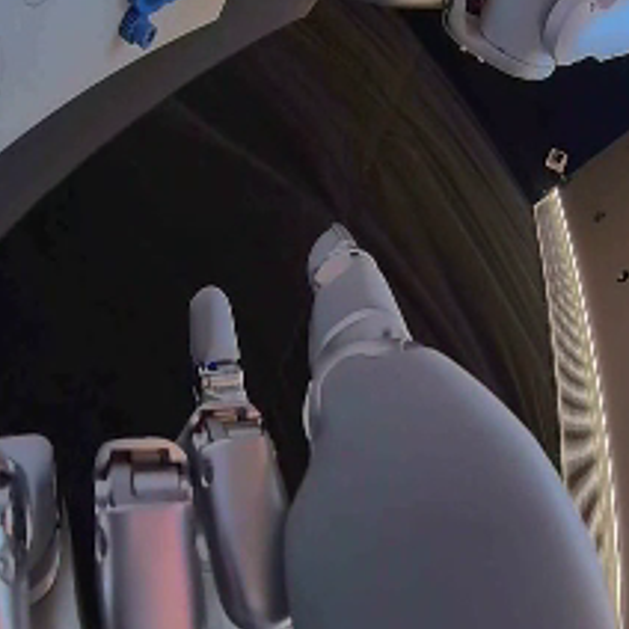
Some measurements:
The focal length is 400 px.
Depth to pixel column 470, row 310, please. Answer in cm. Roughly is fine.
133 centimetres
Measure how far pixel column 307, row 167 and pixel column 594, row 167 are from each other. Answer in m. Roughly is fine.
2.75 metres
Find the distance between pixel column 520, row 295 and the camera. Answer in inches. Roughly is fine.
74 inches
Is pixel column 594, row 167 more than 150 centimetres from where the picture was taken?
yes
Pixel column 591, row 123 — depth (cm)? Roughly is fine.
244 centimetres
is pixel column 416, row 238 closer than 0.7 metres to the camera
no
